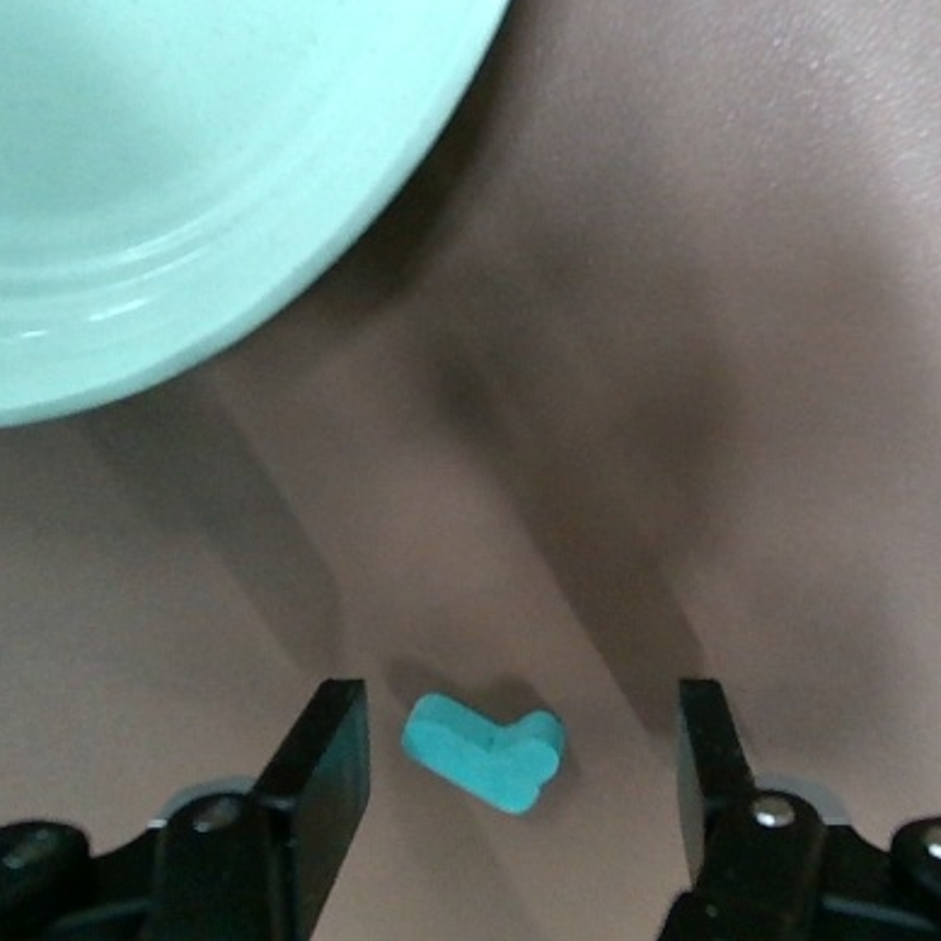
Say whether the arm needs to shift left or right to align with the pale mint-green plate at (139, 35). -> Left.
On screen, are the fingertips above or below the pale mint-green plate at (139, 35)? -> Below.
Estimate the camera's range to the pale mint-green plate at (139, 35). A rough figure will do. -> 0.14 m.
